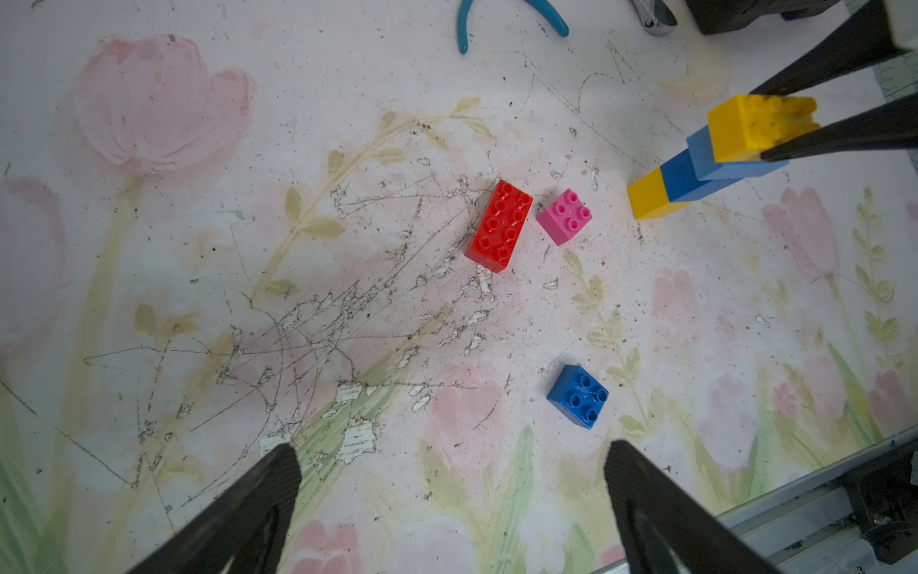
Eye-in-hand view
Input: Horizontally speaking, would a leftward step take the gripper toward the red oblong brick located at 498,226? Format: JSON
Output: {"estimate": false}
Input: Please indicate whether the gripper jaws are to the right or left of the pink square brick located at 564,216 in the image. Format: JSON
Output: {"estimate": "left"}
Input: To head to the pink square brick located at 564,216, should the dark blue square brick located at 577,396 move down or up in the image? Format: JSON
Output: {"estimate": "up"}
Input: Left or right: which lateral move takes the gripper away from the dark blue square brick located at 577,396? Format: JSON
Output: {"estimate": "left"}
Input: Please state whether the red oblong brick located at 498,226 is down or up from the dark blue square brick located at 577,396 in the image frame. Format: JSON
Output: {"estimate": "up"}
